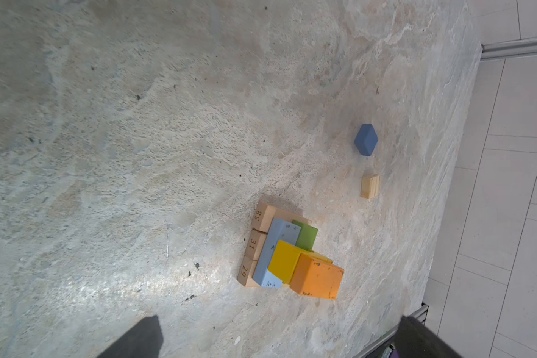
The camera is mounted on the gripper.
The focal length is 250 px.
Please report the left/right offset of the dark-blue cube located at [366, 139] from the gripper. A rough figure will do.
right 5 inches
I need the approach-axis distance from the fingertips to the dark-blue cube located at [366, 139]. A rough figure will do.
about 11 inches
